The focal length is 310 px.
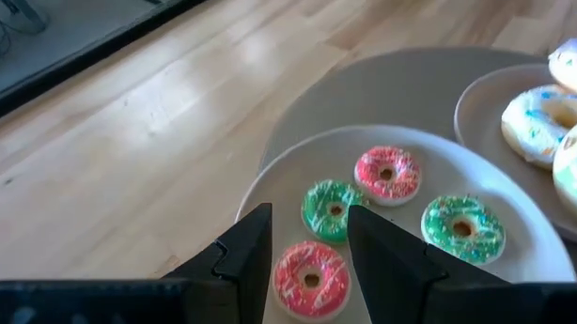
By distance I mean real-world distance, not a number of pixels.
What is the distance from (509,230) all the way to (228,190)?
217mm

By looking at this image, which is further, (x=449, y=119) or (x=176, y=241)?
(x=449, y=119)

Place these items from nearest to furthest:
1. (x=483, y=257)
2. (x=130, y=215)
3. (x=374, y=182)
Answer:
1. (x=483, y=257)
2. (x=374, y=182)
3. (x=130, y=215)

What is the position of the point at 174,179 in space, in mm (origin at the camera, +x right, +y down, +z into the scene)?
(-107, 17, 285)

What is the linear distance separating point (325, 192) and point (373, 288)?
0.149 metres

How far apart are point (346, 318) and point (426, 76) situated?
0.902 feet

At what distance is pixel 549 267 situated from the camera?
179mm

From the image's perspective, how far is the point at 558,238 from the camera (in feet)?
0.602

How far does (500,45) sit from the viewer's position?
365 millimetres

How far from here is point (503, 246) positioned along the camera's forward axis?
197mm

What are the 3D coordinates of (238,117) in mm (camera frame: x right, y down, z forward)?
(-55, -48, 331)

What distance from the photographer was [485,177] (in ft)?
0.726

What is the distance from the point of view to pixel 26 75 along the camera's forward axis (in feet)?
1.300

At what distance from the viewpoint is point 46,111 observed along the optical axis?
1.227 feet

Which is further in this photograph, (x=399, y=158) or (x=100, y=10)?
(x=100, y=10)

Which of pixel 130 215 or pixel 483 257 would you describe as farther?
pixel 130 215

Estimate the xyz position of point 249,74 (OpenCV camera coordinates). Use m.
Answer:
(-0.048, -0.108, 0.378)

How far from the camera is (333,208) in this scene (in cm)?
22.9

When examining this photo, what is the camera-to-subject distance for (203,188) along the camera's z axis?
27.6cm

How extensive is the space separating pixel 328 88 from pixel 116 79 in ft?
0.918

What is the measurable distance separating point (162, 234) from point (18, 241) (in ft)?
0.426

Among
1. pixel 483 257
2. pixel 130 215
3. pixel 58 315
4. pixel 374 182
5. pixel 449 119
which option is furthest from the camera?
pixel 449 119

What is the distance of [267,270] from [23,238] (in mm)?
283
